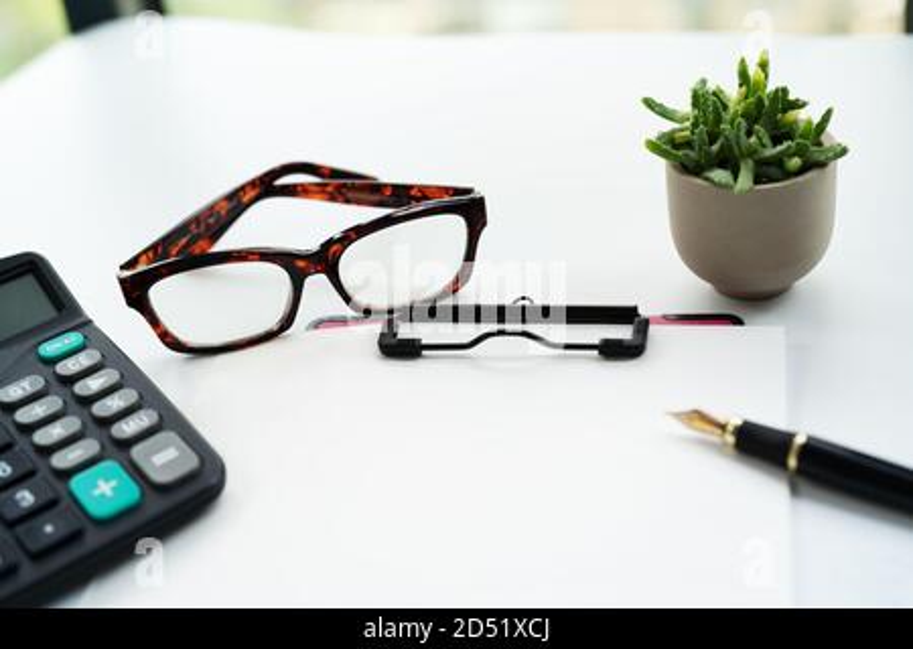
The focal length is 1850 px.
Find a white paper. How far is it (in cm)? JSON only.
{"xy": [473, 479], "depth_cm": 58.4}
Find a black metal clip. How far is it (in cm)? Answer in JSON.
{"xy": [516, 321], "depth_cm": 65.1}
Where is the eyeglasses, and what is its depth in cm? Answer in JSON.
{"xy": [276, 276], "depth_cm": 68.8}
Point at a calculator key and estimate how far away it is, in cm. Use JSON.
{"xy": [106, 491], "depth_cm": 57.1}
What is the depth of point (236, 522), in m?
0.579
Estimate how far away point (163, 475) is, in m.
0.577
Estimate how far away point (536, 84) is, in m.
0.846
